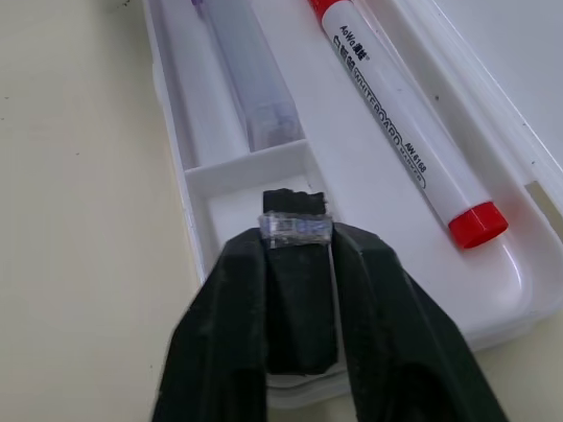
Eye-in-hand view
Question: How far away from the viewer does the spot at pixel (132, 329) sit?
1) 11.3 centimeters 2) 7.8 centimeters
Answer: 1

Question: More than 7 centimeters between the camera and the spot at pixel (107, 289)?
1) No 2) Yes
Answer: 2

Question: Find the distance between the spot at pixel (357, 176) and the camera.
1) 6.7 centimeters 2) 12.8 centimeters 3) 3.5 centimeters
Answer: 2

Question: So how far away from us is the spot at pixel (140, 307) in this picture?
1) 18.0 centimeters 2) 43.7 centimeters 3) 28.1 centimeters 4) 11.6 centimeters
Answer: 4

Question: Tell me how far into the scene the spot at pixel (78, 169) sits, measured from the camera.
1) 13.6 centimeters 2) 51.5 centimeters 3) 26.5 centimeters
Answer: 1

